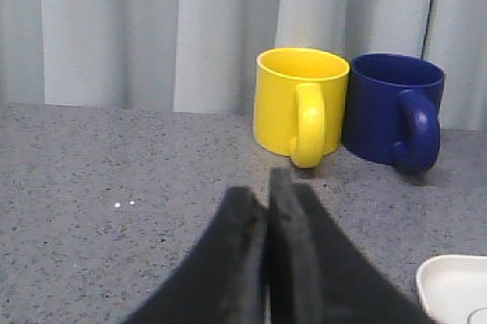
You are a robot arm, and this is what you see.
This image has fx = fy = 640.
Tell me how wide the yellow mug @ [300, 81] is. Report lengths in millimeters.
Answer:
83 mm
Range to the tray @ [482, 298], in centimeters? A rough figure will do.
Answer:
43 cm
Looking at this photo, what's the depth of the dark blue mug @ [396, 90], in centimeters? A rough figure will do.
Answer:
57 cm
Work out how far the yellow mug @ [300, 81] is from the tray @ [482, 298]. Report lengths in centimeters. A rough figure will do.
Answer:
23 cm
